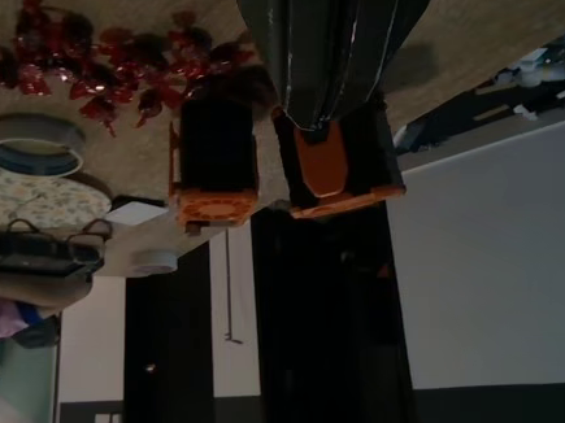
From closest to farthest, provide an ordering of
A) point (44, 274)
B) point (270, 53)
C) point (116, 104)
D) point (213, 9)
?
point (270, 53) → point (213, 9) → point (116, 104) → point (44, 274)

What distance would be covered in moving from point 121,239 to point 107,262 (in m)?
0.148

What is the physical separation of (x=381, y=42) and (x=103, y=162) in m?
0.469

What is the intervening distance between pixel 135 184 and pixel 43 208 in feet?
0.395

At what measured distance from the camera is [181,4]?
29.7cm

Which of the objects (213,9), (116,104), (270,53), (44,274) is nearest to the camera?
(270,53)

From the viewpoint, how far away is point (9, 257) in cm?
71.8

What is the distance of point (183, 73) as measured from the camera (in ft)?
1.136

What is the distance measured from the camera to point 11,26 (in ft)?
0.988

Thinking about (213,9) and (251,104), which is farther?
(251,104)

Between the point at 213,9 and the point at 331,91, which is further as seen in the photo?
the point at 213,9

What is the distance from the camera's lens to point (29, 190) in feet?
1.796

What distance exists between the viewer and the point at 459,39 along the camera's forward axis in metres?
0.357

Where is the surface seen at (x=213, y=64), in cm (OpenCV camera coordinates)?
(-4.5, -9.7, 34.4)

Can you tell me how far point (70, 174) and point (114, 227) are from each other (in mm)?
203

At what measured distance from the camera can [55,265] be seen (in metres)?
0.795

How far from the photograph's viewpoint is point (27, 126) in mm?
402

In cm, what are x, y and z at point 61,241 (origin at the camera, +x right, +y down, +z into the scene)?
(-31.4, 4.2, 75.3)

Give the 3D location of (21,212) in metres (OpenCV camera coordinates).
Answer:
(-0.301, 0.000, 0.609)

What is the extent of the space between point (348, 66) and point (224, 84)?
30.3 centimetres

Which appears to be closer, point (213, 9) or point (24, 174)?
point (213, 9)

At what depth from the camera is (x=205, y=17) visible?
309 millimetres

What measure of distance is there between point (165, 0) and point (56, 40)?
0.227ft
